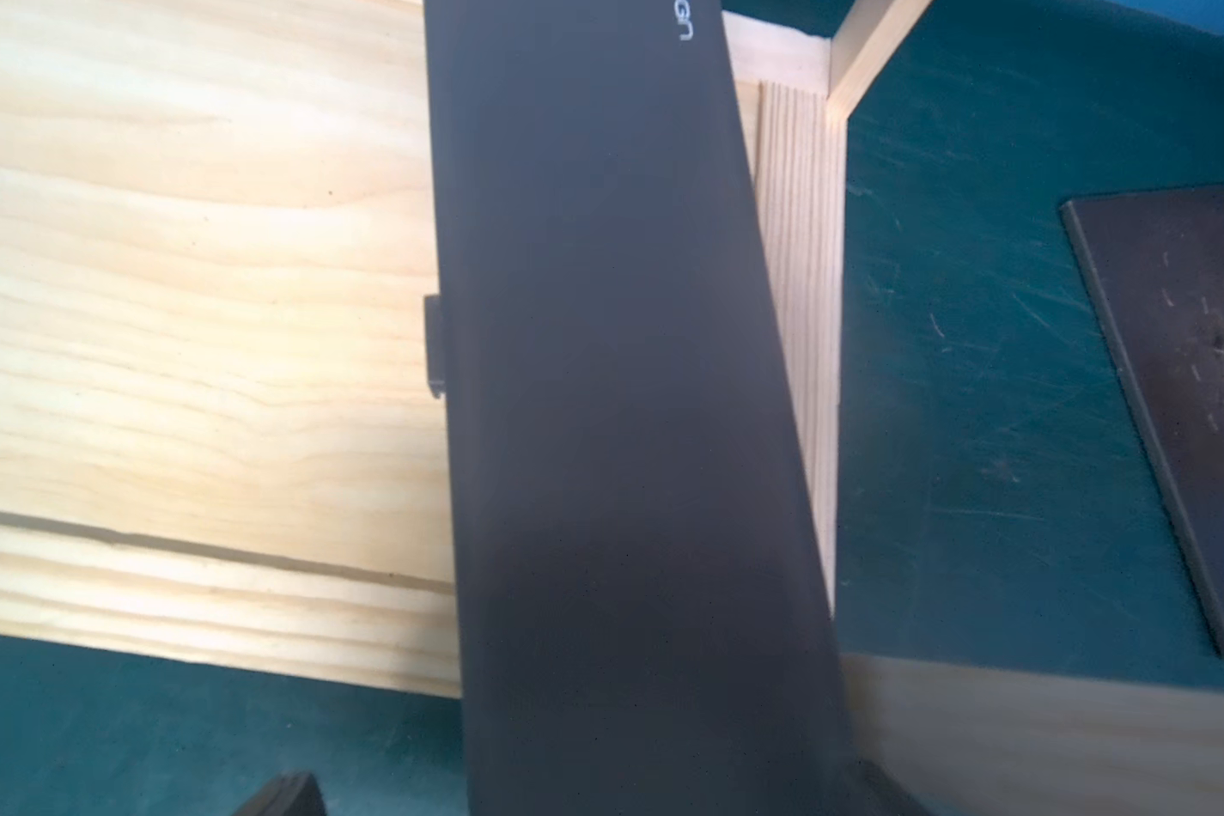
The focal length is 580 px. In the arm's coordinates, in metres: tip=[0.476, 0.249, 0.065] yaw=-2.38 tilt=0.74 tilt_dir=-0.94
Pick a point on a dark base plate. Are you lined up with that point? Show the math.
Dark base plate: pixel (1195, 262)
Where the gripper would land if it went straight down: (562, 807)
Gap right in the picture: about 0.226 m
Gap up in the picture: about 0.150 m
Picture right, in the arm's axes = (cos(yaw), sin(yaw)) = (cos(-2.38), sin(-2.38)) = (-0.724, -0.690)
Picture up, in the arm's axes = (-sin(yaw), cos(yaw)) = (0.690, -0.724)
Move = gap right * picture right + gap up * picture up = 0.226 * (-0.724, -0.690) + 0.150 * (0.690, -0.724) = (-0.060, -0.265) m
Target = tip + move = (0.476, 0.249) + (-0.060, -0.265) = (0.416, -0.016) m
Distance to move = sqrt((-0.060)^2 + (-0.265)^2) = 0.272 m
Lined up (within 0.02 m)? 0.272 >= 0.02, so no
